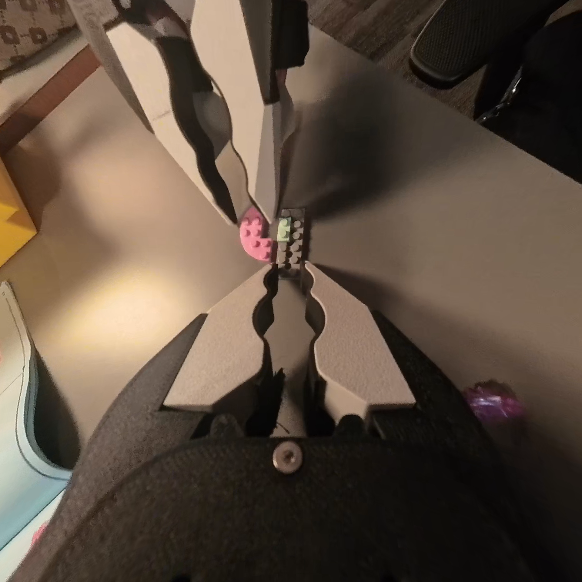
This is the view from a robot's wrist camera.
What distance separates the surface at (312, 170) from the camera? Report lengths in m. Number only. 0.170
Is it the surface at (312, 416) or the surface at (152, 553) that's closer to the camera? surface at (152, 553)
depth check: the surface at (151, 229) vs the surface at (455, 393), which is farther surface at (151, 229)
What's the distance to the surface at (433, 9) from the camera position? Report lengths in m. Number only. 0.966
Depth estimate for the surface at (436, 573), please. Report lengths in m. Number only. 0.037
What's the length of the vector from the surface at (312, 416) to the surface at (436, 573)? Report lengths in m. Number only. 0.100
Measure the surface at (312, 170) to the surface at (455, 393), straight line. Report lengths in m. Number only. 0.155
